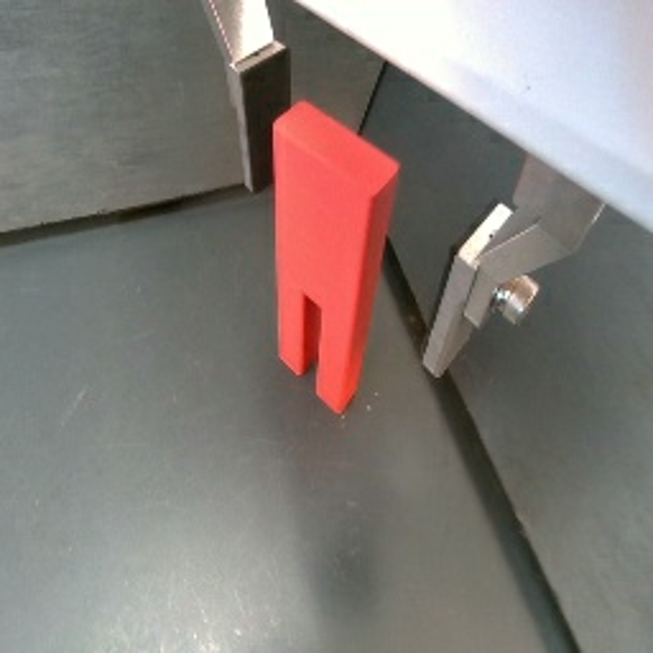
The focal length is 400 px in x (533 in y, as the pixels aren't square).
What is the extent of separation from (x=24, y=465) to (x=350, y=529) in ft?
0.473

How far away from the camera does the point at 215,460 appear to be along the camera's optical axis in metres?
0.180

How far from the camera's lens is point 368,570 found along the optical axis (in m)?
0.163

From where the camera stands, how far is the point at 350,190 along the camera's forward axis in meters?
0.119

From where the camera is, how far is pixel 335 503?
17.4 cm

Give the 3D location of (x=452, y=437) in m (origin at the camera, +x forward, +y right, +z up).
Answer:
(0.193, 0.065, -0.039)

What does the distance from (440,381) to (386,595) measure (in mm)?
84

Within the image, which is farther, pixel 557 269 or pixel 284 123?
pixel 557 269

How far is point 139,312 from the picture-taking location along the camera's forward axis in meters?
0.215

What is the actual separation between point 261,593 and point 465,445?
0.347ft

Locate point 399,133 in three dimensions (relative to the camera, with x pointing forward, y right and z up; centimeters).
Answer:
(24.8, 5.0, 9.1)

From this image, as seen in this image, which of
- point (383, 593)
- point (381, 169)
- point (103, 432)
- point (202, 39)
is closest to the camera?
point (381, 169)

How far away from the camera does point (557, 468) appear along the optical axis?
159 mm

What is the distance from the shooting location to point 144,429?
184 mm

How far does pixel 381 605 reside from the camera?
15.7 cm

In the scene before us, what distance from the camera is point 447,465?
186 mm

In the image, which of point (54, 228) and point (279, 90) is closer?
point (279, 90)

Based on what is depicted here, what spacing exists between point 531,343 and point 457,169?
0.272 ft

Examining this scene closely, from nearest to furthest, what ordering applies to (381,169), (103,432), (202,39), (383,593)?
1. (381,169)
2. (383,593)
3. (103,432)
4. (202,39)

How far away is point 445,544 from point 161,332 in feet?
0.516

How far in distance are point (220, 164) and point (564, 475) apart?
0.725 feet

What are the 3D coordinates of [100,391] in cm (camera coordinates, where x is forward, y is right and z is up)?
(19.2, -10.5, -2.3)

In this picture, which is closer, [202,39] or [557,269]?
[557,269]
